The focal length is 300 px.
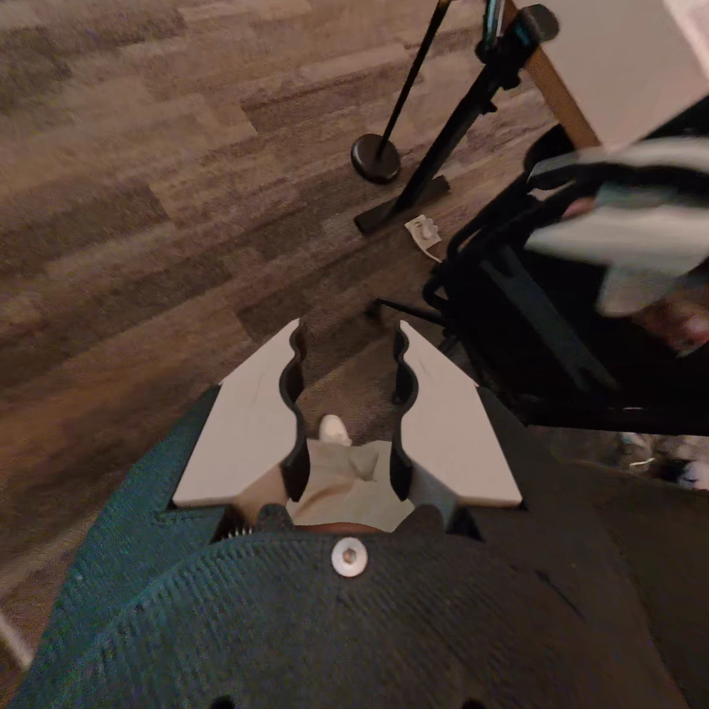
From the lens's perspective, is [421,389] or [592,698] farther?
[421,389]

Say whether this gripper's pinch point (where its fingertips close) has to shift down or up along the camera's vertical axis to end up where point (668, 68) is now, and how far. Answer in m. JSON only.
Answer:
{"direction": "up", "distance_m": 0.531}

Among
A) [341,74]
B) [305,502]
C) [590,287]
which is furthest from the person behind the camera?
[341,74]

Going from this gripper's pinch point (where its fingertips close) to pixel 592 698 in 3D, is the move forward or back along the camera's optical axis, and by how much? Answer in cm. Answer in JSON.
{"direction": "back", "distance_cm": 11.5}

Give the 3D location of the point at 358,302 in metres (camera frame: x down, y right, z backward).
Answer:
(-0.223, 0.017, -1.285)

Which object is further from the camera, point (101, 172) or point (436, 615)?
point (101, 172)

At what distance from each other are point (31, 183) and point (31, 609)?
52.34 inches

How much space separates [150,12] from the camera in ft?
4.041

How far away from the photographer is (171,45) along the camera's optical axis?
1.233 metres

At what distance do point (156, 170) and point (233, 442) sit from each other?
4.852 ft

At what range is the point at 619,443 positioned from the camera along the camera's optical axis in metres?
1.561

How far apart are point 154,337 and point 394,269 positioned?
999 millimetres

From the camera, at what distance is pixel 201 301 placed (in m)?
1.109

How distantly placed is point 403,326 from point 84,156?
154.2 cm

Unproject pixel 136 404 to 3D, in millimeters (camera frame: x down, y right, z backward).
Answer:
(168, -731, -997)

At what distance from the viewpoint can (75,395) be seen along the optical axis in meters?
0.955

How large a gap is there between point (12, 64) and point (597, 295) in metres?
1.969

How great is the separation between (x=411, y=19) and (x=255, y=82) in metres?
1.053

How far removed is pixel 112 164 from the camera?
1096 mm

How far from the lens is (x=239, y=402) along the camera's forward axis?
8.7cm

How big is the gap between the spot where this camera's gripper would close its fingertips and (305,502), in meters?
0.297

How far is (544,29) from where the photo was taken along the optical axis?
47.7 centimetres

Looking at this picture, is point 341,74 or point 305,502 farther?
point 341,74

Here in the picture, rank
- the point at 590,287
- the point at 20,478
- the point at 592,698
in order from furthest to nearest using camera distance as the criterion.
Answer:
the point at 20,478
the point at 590,287
the point at 592,698

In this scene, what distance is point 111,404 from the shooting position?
97.8cm

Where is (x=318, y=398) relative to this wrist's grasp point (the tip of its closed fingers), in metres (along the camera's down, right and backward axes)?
(0.186, -0.141, -1.014)

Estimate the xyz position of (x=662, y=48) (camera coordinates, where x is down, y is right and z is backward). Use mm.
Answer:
(-591, 594, -574)
